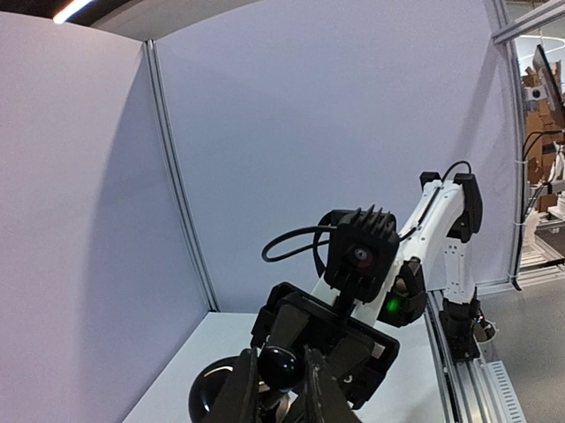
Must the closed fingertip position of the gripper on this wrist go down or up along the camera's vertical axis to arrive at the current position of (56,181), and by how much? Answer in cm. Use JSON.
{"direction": "up", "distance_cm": 10.7}

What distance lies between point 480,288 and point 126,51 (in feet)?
4.209

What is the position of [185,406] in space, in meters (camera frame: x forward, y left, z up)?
(0.578, 0.222, -0.470)

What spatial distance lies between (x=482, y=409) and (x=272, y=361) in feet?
2.006

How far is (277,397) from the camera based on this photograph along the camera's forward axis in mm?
88

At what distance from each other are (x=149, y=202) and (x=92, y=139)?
0.259 metres

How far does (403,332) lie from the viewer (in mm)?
703

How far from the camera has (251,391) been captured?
70 millimetres

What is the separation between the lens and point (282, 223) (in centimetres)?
89.1

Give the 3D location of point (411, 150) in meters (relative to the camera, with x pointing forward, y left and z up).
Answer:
(0.736, -0.349, 0.152)

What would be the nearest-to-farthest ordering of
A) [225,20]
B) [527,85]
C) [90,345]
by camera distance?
[90,345], [527,85], [225,20]

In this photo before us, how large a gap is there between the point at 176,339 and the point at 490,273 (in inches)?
39.31

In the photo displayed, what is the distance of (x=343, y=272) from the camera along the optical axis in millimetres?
172

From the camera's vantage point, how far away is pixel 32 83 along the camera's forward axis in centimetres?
43.5

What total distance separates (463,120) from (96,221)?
95.2 centimetres

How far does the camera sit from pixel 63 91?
1.699 feet

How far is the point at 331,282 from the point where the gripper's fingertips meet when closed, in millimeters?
93

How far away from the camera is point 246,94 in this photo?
806 mm

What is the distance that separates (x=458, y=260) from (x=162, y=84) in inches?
37.01

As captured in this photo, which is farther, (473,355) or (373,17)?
(373,17)

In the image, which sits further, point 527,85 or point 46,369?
point 527,85

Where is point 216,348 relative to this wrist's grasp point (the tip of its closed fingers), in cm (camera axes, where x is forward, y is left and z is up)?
(69.8, 18.3, -35.5)

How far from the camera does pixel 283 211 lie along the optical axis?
0.879 meters

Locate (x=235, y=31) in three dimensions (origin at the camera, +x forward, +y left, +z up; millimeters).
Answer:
(755, 128, 505)

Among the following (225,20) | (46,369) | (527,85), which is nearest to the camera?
(46,369)

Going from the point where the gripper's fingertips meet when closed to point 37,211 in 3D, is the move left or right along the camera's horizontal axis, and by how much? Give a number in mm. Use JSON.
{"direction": "left", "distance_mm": 473}

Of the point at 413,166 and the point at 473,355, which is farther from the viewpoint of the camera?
the point at 413,166
